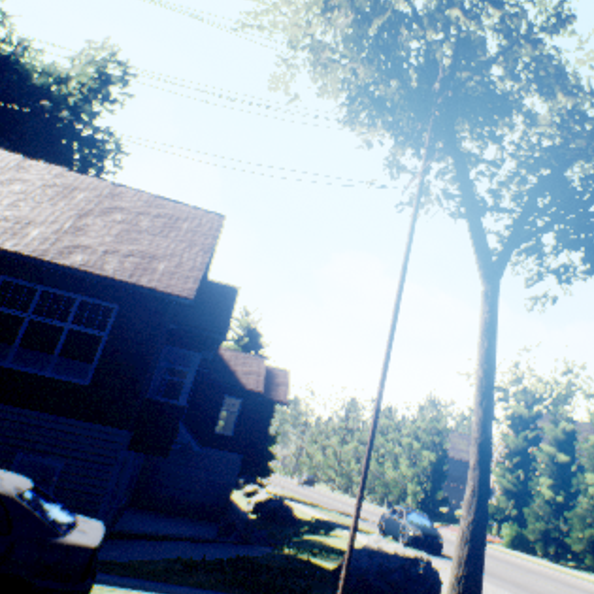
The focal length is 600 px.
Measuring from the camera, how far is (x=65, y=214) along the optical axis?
1911 centimetres

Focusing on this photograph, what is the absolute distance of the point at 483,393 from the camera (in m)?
15.8

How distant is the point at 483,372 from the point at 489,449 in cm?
192

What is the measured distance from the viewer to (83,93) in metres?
41.3

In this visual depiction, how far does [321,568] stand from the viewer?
18.9 metres

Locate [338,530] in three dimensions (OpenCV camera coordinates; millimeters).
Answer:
(2337, 11216, 31692)

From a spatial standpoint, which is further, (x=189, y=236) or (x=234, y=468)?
(x=234, y=468)

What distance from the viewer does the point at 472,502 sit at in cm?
1505

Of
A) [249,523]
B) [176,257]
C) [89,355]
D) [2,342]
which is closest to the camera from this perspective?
[176,257]

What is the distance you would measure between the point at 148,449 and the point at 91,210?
7.44 meters

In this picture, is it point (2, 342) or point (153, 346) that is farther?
point (2, 342)

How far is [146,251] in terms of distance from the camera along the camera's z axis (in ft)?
60.6

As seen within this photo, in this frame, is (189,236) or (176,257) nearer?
(176,257)

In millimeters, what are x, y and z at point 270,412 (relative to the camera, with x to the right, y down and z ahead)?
(-1221, 6428, 37302)

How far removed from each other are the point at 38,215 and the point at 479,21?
13.4 m

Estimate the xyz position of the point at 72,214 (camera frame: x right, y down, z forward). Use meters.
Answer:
(-6.58, -2.65, 19.25)

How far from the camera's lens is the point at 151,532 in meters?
25.3

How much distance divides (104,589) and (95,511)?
15.3 ft

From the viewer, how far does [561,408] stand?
43147mm

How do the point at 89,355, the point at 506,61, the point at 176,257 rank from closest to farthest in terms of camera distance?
the point at 506,61, the point at 176,257, the point at 89,355

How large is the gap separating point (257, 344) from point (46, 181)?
36346 mm

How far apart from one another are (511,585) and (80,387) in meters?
17.6

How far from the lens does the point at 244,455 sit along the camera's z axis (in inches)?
1441
